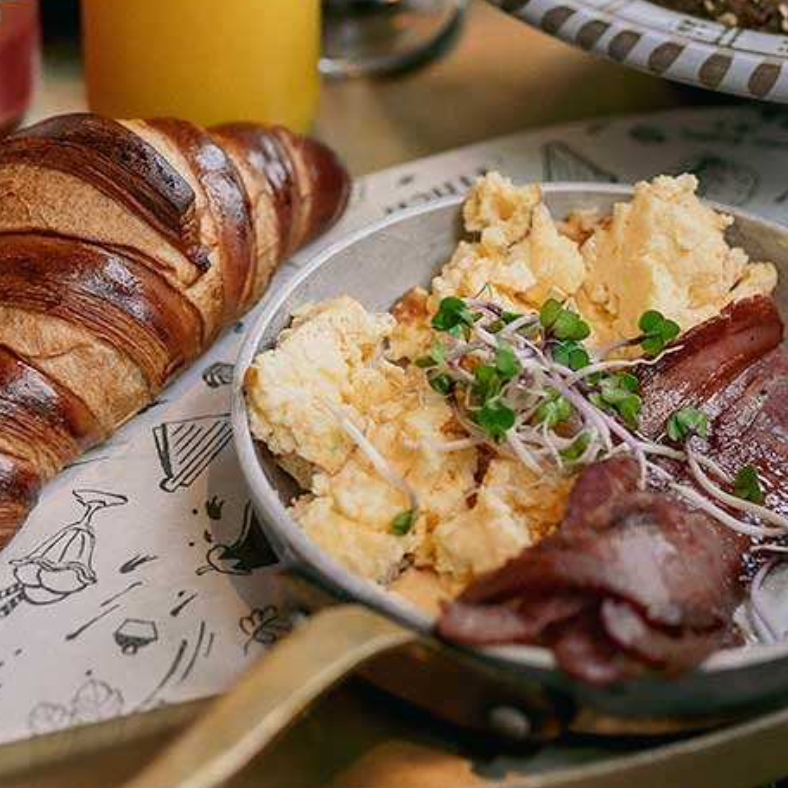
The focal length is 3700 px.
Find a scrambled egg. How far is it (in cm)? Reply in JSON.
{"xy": [417, 427], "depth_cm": 83.5}
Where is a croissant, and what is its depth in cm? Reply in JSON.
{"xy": [82, 301], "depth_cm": 85.9}
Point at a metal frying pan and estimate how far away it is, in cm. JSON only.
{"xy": [529, 674], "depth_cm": 77.3}
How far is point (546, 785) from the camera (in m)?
0.783
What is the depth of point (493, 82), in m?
1.042
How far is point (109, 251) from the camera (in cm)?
86.8
